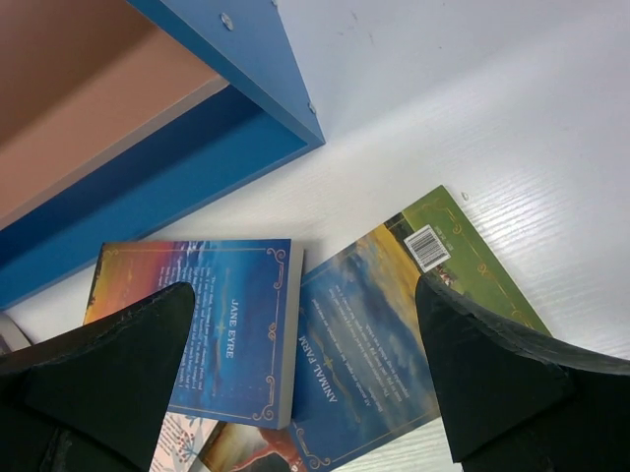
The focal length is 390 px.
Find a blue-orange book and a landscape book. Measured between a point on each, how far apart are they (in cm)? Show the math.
Blue-orange book: pixel (212, 315), depth ≈ 32.6 cm
Landscape book: pixel (384, 324), depth ≈ 30.0 cm
Offset in the image plane ≈ 14.0 cm
Depth offset = 32.6 - 30.0 = 2.6 cm
Straight-line distance = √(offset in the image plane² + depth offset²) = √(14.0² + 2.6²) = 14.2 cm
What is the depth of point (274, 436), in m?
0.333
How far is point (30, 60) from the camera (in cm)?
30.0
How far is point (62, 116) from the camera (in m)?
0.281
